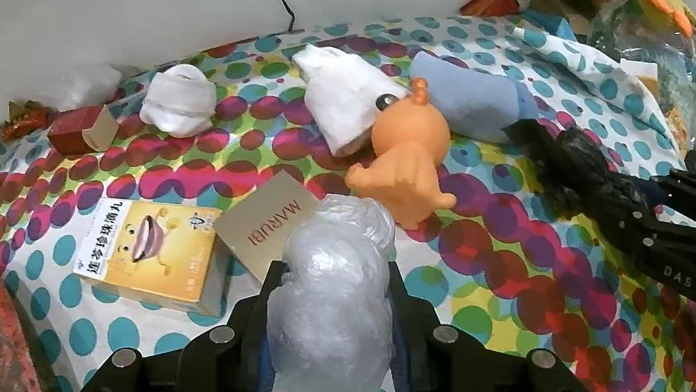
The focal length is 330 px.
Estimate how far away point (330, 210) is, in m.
0.118
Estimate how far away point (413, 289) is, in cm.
16.8
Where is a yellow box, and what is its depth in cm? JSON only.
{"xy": [150, 252], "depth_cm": 14.8}
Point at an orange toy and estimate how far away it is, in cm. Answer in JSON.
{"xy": [405, 164], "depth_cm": 15.8}
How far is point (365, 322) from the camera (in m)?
0.085
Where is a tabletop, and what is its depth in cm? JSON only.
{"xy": [525, 273], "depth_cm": 16.9}
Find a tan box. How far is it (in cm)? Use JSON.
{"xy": [271, 232], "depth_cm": 14.1}
